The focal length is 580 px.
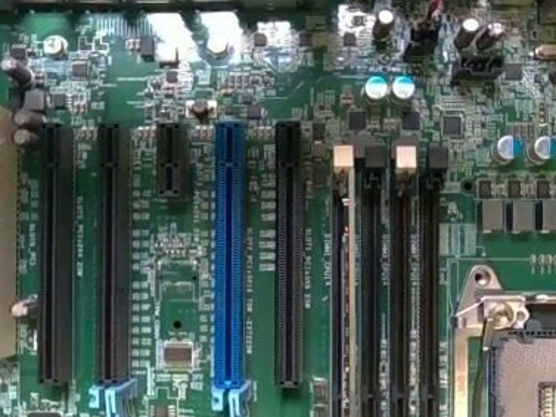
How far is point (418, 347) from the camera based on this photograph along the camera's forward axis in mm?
197

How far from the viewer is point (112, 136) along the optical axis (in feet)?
0.68

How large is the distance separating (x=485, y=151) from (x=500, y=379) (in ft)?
0.26

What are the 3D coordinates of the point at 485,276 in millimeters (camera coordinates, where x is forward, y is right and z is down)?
(199, 73, 24)

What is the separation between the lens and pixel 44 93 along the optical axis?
21.5cm

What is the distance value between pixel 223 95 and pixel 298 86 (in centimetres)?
2.7

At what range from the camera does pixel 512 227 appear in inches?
7.70

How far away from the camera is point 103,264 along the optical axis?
0.21 metres

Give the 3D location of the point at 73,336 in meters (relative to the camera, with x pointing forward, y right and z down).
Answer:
(0.206, -0.072, 0.046)

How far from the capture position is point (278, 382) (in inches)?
7.75

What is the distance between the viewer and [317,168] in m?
0.21

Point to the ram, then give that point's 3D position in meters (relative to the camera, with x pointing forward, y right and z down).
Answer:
(347, 307), at (0.200, 0.024, 0.034)

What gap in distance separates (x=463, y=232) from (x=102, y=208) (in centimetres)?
12.7

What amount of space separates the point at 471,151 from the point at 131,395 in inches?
5.83

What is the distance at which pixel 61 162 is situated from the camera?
0.681 feet
